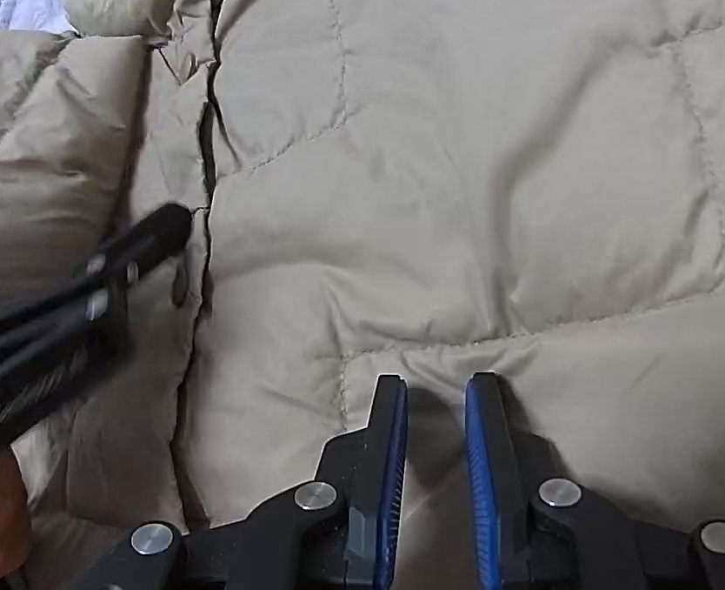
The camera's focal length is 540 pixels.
**Estimate how far from the lens the point at (701, 454) is.**
I'd say 2.6 inches.

**Estimate how far from the lens the point at (601, 153) is.**
I'd say 3.2 inches.

**Estimate how far from the lens the point at (306, 43) is.**
I'd say 5.6 inches.

**Estimate how far from the lens the point at (526, 27) is.**
I'd say 3.6 inches.

**Estimate how far from the lens the point at (176, 482) is.**
I'd say 5.8 inches.

**Estimate how far from the lens the point at (528, 27) is.**
I'd say 3.6 inches.

